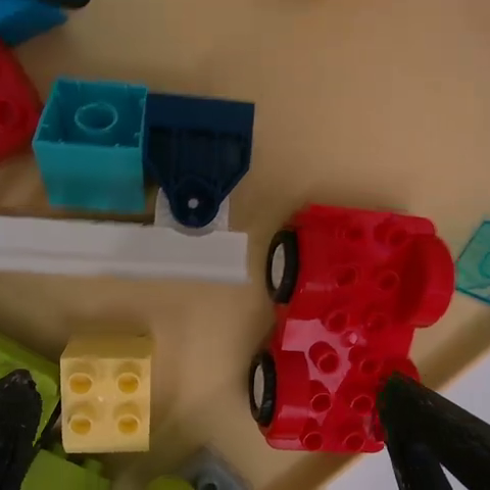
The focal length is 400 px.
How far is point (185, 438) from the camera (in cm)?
17.4
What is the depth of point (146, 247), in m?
0.116
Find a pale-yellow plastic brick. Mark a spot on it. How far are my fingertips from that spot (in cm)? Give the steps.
Where the fingertips would meet: at (206, 393), depth ≈ 9.5 cm
Pale-yellow plastic brick: at (105, 397), depth ≈ 14.4 cm
Ahead = object depth − fingertip depth = 14.4 − 9.5 = 4.9 cm
Right of the fingertips ≈ -3.7 cm
Down from the fingertips ≈ 2.0 cm
Distance = √(ahead² + right² + down²) = √(4.9² + (-3.7)² + 2.0²) = 6.5 cm
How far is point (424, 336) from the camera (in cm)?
17.5
